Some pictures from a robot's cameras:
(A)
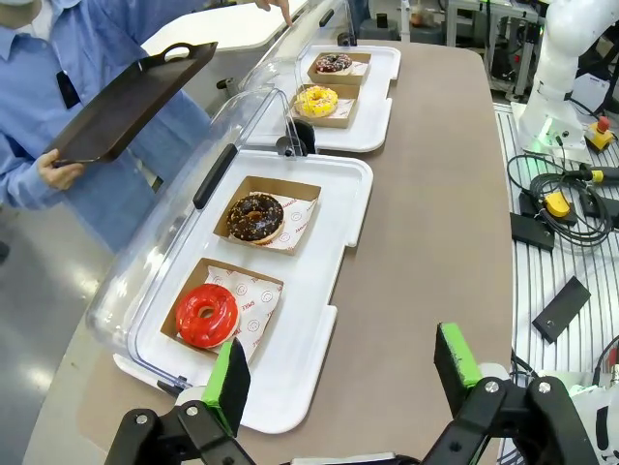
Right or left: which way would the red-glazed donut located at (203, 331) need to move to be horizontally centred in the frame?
right
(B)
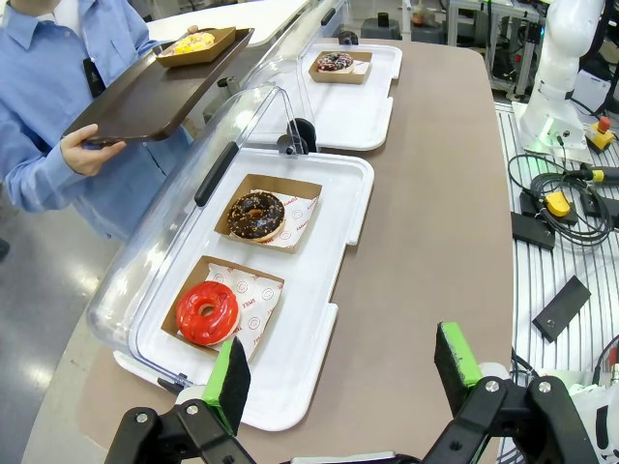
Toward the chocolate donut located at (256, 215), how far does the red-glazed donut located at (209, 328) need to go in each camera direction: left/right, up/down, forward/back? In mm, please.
right: 49, then up: 156, then forward: 111
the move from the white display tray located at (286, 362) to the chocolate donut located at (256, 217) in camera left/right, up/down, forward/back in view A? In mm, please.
left: 54, then up: 193, then forward: 118
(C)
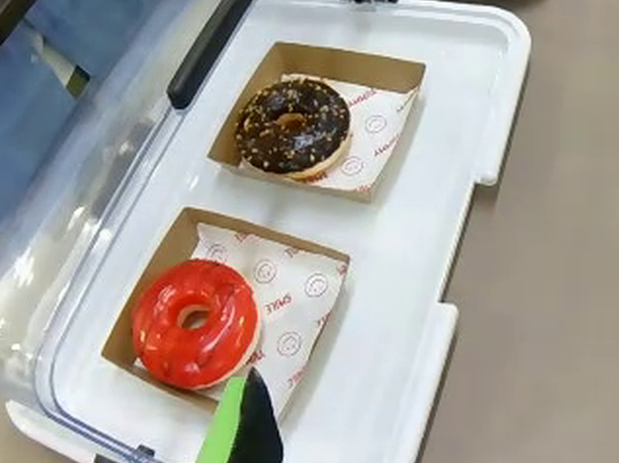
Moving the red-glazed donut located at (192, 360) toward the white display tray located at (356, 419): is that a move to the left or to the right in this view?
right
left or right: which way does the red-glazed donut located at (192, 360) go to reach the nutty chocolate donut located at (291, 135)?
right
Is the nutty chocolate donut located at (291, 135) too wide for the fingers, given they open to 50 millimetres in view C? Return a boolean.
true
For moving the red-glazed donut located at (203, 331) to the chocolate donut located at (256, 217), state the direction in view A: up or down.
up
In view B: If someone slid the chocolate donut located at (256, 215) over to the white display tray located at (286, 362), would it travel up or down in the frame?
down
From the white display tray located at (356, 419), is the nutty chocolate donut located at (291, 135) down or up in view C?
up
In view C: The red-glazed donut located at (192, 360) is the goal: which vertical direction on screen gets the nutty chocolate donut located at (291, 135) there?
down
